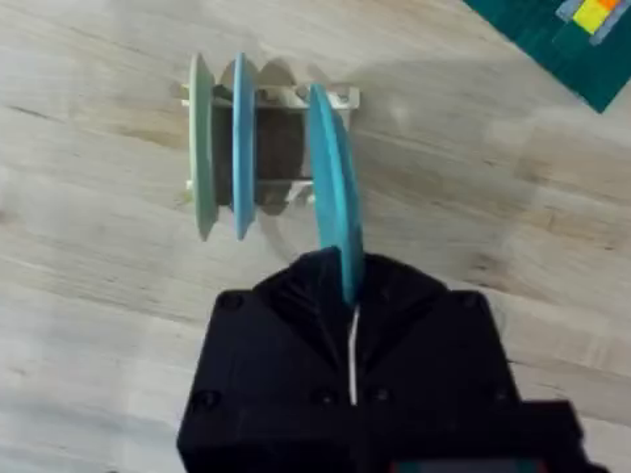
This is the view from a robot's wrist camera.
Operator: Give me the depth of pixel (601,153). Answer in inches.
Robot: 14.1 inches
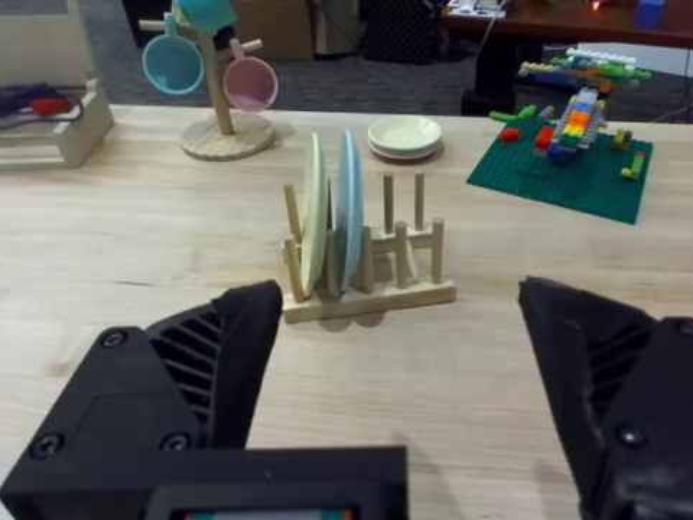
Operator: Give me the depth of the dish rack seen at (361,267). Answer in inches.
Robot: 14.9 inches
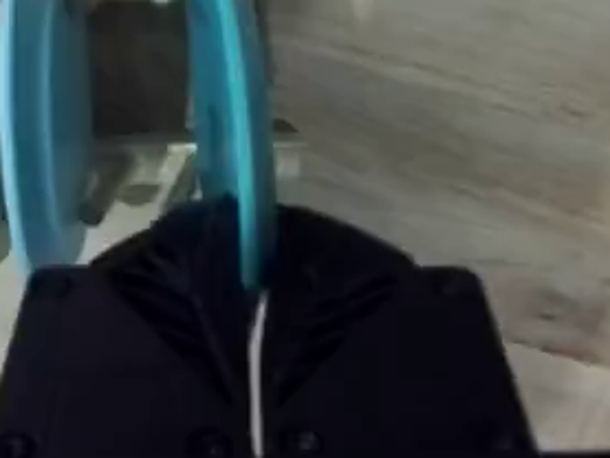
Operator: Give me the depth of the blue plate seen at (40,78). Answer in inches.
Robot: 7.4 inches
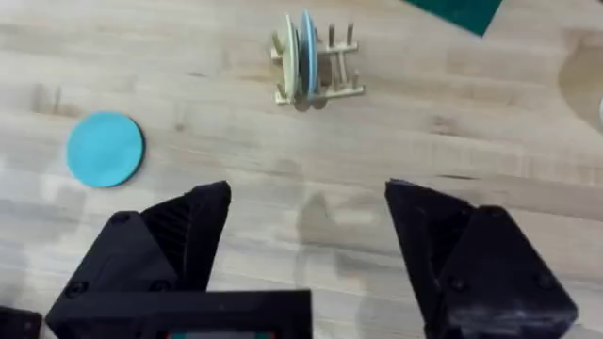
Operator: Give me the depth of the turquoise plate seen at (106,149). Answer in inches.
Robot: 20.1 inches
